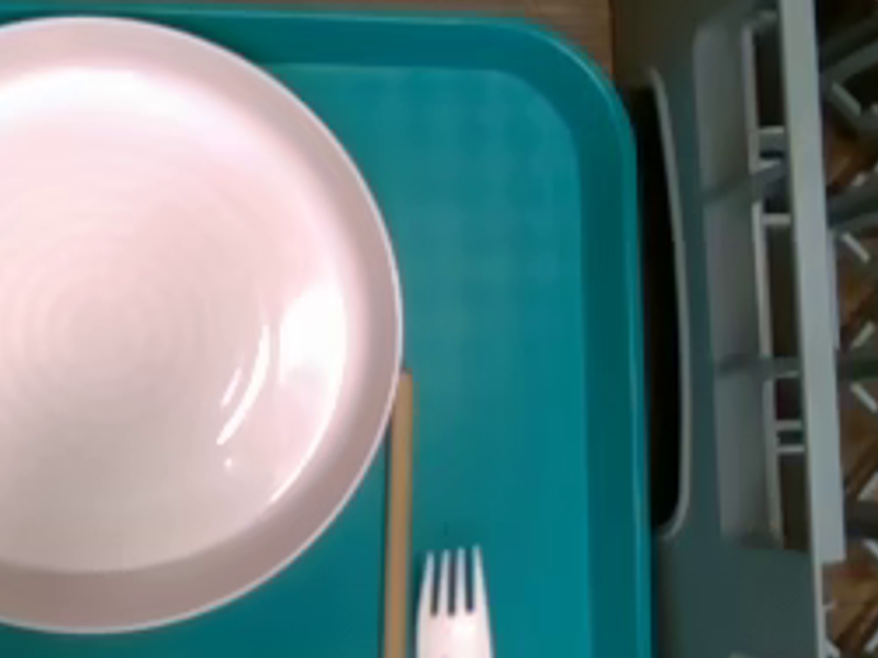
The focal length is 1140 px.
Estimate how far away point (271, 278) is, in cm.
37.0
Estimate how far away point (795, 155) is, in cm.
29.9
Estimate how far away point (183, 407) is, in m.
0.365
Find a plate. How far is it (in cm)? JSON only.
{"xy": [89, 320], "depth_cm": 36.0}
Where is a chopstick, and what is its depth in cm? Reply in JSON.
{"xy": [400, 411], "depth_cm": 37.6}
